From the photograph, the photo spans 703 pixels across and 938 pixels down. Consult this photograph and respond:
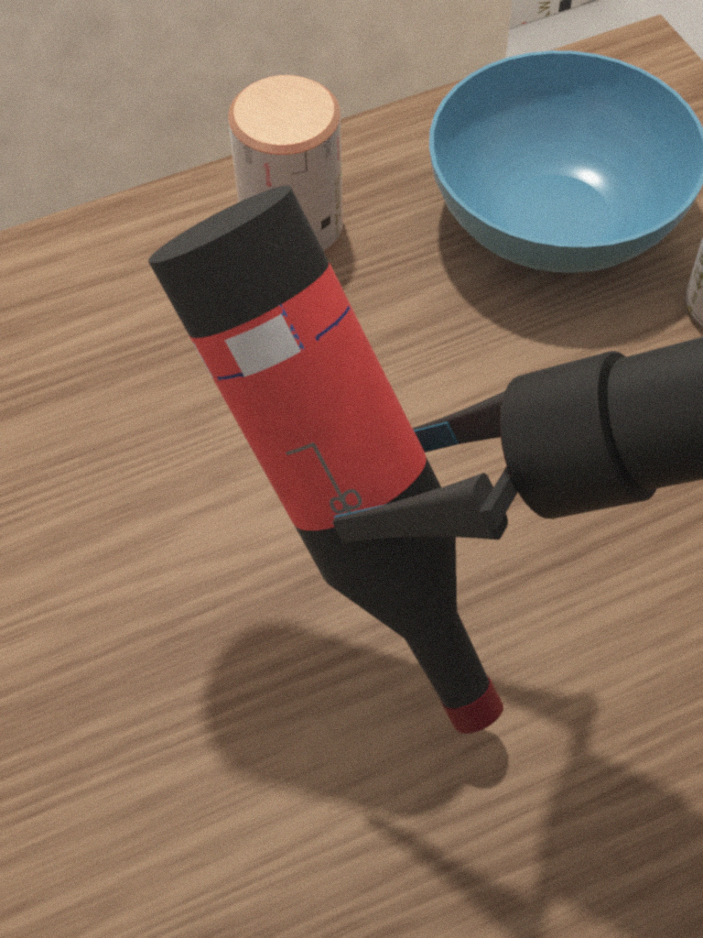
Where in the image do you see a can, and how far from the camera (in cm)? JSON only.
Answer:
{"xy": [291, 147], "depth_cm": 84.6}

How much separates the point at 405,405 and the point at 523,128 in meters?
0.25

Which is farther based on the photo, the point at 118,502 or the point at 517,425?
the point at 118,502

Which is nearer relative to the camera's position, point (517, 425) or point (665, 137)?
point (517, 425)

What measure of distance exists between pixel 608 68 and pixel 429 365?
26.3cm

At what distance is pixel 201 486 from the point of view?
2.739ft

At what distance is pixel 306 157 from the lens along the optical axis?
33.57 inches

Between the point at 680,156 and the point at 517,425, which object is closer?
the point at 517,425

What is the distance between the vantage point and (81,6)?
1129mm

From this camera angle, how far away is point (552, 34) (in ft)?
7.72

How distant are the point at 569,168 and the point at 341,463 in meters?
0.45

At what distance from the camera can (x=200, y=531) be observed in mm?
817

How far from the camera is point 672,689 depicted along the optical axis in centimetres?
75.6

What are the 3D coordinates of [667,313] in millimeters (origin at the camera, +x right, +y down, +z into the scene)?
(218, -107, 907)

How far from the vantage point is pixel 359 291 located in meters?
0.92

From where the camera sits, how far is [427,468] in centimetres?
65.6

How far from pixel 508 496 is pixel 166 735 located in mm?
277

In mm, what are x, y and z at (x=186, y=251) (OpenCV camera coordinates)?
(-74, -98, 591)
